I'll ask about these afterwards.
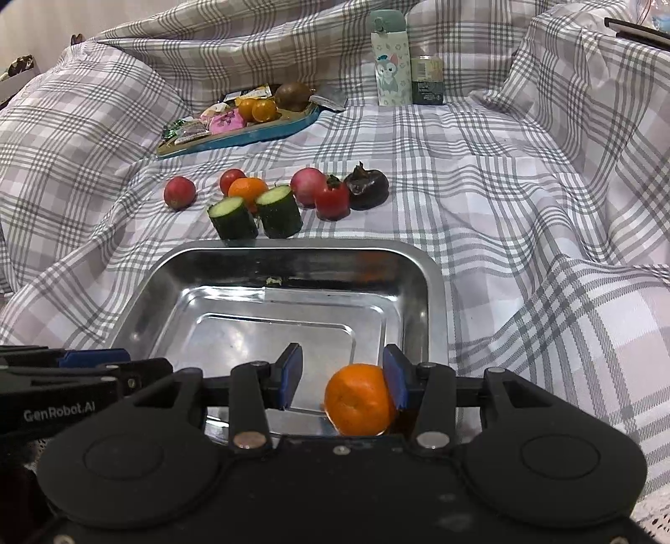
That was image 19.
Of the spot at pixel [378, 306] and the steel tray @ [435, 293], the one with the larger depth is the spot at pixel [378, 306].
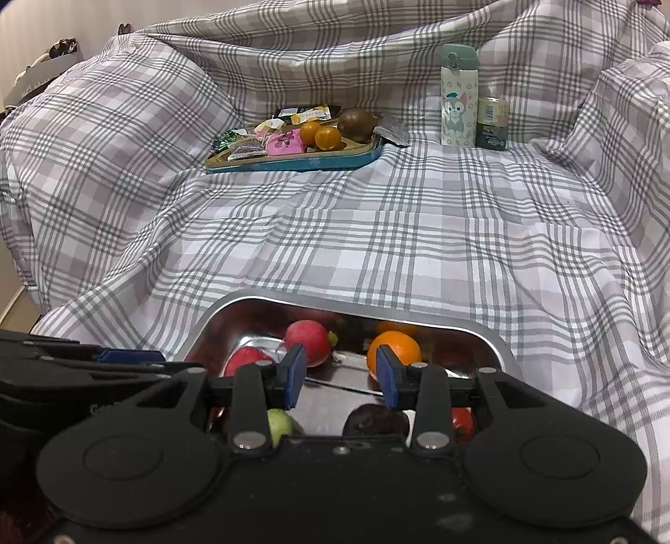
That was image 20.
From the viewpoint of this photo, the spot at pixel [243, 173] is 45.9 centimeters away.
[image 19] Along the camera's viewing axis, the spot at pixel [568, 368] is 10.4 centimeters out.
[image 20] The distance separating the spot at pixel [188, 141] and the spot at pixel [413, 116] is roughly 43.2 centimeters.
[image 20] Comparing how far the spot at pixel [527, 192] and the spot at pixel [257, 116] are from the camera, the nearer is the spot at pixel [527, 192].
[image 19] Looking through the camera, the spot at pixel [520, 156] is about 30.4 centimeters away.
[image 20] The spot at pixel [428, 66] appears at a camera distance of 46.3 centimeters.
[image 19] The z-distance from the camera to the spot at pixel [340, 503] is 4.1 centimeters.
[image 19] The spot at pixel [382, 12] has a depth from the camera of 36.8 centimeters.
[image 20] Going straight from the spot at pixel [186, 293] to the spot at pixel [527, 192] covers 43.4 centimeters.
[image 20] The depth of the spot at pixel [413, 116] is 53.7 centimeters.
